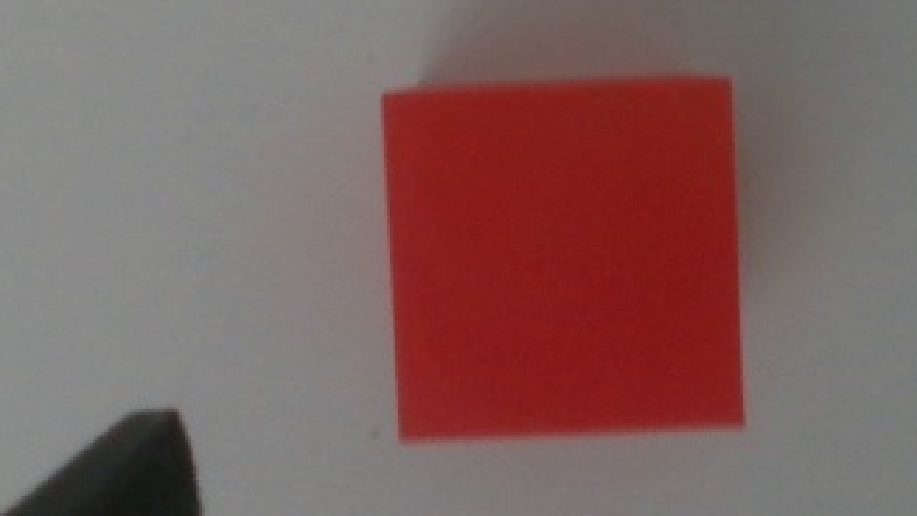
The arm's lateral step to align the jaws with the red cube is 0.4 cm to the left.
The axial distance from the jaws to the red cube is 6.7 cm.
